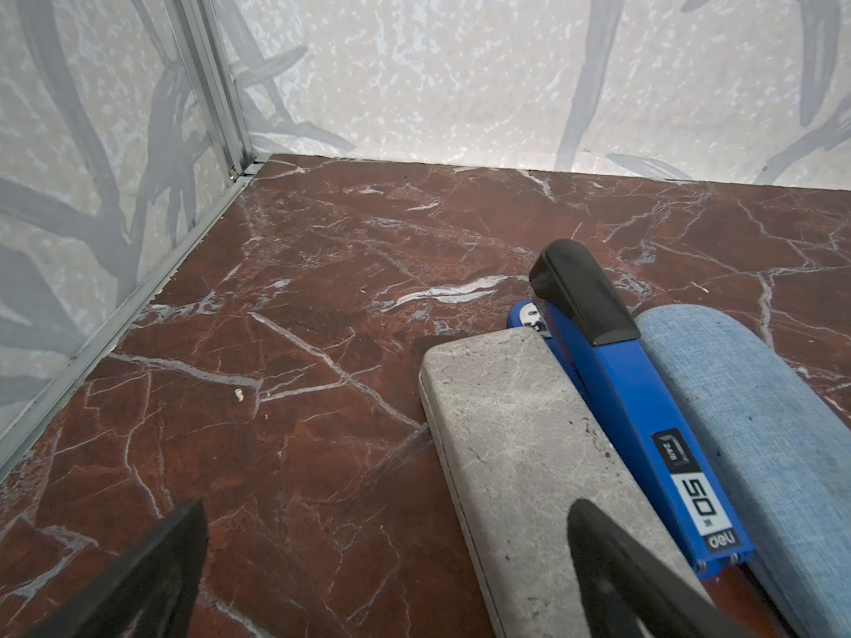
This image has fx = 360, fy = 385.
- fingertip-to-light-blue case at pixel <767, 431> lateral offset: right 16.0 cm
- forward fingertip travel left to the blue stapler at pixel <628, 386>: 6.5 cm
- measured fingertip distance to the grey case at pixel <518, 431>: 8.4 cm
- the blue stapler at pixel <628, 386> lateral side relative to the gripper: right
- depth to the light-blue case at pixel <767, 431>: 15.1 cm
